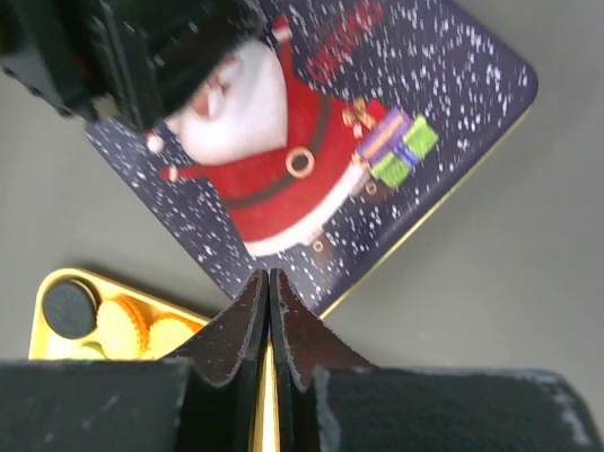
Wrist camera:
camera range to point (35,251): 0.33 meters
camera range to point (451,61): 0.18 meters
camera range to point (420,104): 0.18 meters
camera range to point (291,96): 0.20 meters
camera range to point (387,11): 0.18 meters
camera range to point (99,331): 0.30 meters
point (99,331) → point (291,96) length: 0.22 meters
